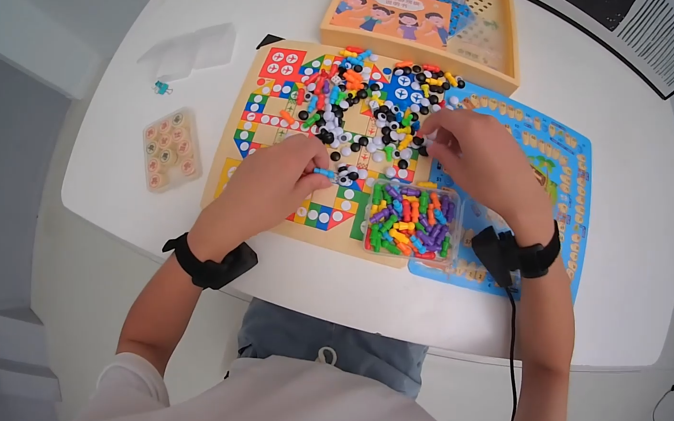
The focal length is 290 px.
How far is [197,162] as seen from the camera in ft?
1.26

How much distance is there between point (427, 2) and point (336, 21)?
0.552 feet

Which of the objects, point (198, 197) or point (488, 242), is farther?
point (198, 197)

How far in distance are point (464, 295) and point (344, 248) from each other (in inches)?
6.58

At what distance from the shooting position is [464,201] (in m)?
0.35

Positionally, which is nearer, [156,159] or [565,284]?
[565,284]

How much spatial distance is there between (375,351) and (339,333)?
0.241ft

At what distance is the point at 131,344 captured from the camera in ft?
0.85

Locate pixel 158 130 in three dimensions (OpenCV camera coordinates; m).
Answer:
(-0.267, -0.122, 0.371)

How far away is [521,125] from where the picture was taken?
365mm

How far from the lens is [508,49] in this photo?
14.74 inches

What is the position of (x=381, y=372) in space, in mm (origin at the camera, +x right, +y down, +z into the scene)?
(77, 271, 435)

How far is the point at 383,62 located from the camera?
38.8 cm

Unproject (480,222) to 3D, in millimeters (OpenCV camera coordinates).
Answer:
(190, 14, 357)

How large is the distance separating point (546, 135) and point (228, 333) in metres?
0.76

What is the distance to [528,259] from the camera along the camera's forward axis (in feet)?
0.80

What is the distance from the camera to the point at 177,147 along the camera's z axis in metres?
0.37

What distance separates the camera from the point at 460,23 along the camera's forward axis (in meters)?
0.39

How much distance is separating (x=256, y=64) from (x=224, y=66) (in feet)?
0.19

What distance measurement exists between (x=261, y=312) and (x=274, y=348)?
93mm
